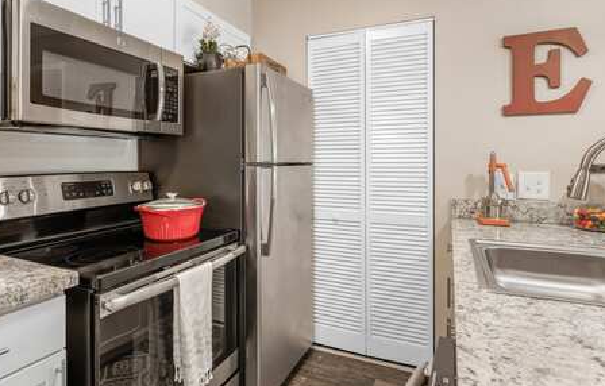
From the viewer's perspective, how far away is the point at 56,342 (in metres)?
1.01

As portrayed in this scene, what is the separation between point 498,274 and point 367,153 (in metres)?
1.15

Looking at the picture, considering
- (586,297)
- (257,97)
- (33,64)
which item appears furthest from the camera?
(257,97)

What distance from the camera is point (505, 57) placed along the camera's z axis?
2.18 meters

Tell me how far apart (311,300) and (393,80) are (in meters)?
1.50

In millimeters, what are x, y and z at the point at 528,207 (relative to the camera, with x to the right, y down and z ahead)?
(1196, 65, 2138)

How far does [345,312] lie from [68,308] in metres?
1.81

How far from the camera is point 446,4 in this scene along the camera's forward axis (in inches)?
89.5

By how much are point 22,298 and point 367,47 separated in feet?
7.30

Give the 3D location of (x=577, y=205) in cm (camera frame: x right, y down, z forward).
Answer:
(141, 6, 209)

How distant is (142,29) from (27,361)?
1354 millimetres

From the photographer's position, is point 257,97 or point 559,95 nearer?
point 257,97

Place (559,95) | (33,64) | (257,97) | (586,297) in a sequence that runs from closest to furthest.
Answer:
(33,64) < (586,297) < (257,97) < (559,95)

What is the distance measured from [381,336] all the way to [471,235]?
1.07 metres

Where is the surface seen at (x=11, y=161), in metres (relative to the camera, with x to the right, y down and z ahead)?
(-1.12, -0.12, 1.38)

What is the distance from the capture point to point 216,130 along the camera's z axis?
5.86ft

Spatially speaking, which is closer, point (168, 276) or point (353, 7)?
point (168, 276)

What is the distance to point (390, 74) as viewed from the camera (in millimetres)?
2379

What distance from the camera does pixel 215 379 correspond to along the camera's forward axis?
166 cm

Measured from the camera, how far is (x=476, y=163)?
2.27 meters

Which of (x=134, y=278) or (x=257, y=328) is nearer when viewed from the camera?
(x=134, y=278)

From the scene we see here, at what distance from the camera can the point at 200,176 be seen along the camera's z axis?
183 cm

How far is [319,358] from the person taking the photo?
251 centimetres
